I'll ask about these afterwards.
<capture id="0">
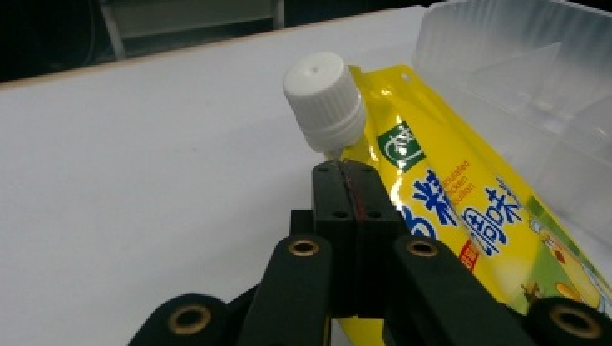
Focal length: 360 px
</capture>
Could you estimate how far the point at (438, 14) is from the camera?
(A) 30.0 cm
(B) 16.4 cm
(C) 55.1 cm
A
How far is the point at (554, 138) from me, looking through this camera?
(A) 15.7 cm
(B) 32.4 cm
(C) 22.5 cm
C
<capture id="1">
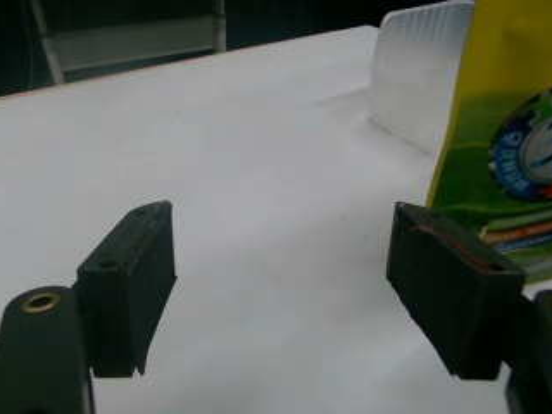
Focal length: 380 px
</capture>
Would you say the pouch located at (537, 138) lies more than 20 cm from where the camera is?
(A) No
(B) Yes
A
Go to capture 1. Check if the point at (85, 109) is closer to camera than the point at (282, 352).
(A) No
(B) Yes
A
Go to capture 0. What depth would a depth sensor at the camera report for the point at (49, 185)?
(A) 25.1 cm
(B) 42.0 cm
A
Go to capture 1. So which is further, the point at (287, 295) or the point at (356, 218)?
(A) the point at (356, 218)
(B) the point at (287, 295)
A
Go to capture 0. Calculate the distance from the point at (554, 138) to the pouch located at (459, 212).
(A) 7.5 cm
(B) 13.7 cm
B
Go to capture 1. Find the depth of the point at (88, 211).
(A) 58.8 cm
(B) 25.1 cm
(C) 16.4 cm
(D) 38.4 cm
B
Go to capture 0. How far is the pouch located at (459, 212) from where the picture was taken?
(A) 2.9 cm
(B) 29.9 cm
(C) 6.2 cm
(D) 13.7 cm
D
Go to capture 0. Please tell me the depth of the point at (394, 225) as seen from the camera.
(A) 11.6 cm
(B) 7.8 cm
B
